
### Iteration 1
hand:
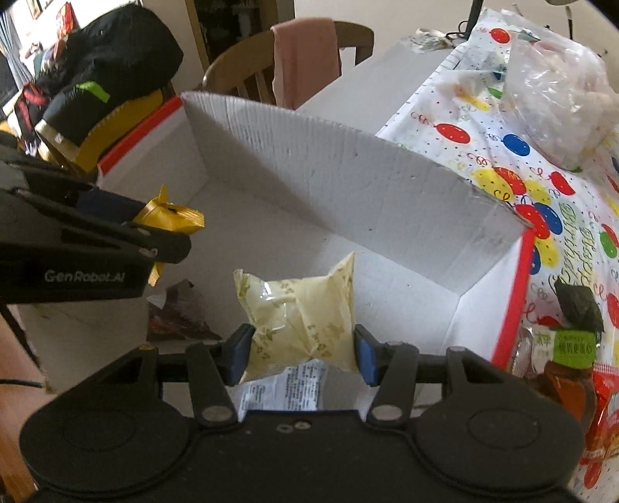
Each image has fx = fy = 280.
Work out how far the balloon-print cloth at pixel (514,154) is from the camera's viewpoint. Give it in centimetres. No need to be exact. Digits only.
30
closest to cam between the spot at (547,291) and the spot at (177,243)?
spot at (177,243)

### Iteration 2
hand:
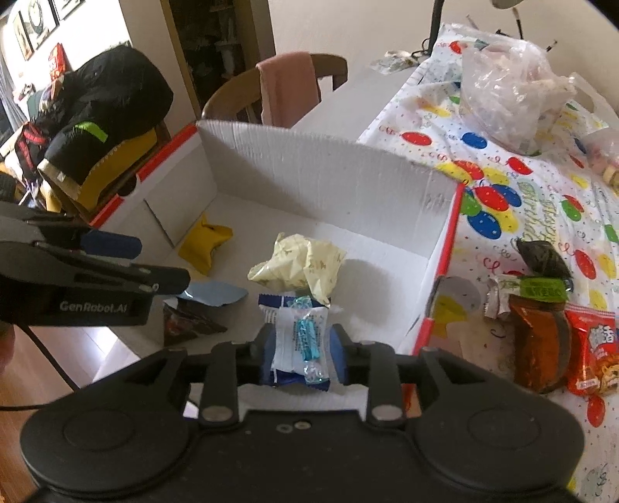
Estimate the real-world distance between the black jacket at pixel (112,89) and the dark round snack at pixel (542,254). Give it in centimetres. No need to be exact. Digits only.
179
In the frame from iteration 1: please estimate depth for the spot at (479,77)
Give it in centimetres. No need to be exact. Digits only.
37
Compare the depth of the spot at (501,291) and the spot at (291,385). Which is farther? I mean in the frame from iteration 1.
spot at (291,385)
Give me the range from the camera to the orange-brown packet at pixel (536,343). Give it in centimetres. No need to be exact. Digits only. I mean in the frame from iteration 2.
17
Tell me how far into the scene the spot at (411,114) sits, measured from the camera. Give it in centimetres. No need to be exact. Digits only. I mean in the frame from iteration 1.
32
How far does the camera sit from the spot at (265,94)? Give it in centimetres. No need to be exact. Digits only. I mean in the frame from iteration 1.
56
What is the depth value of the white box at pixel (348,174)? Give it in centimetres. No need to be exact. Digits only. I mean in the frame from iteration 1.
18
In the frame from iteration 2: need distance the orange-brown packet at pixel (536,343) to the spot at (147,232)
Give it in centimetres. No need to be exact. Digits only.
38
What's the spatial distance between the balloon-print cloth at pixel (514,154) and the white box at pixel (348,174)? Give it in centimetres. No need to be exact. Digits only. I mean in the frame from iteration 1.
30
